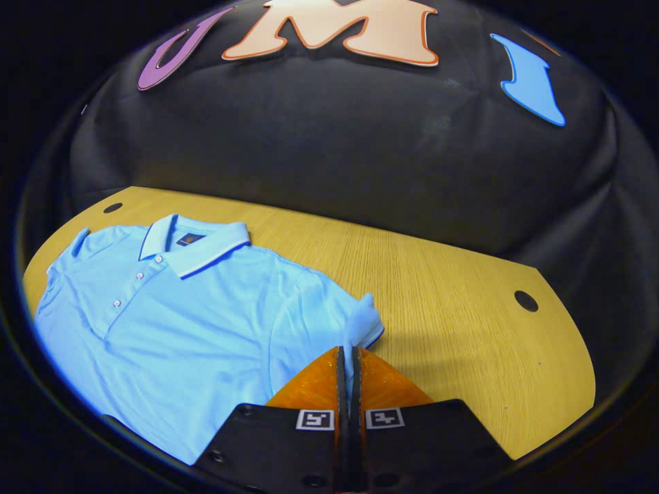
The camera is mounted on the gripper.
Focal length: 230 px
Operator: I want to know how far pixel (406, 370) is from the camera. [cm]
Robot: Depth: 15.4 centimeters.
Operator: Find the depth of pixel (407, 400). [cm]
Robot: 7.0 centimeters, roughly.
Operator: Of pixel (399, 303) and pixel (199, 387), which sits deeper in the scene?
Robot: pixel (399, 303)
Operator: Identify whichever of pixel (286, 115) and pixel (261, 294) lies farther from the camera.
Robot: Pixel (286, 115), I'd say.
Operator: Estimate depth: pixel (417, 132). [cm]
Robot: The camera is 26.8 centimeters from pixel (417, 132).
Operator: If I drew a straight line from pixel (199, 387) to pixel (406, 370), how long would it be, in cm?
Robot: Approximately 17.5 centimeters.
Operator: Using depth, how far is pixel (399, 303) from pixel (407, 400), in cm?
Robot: They're about 16.7 centimeters apart.
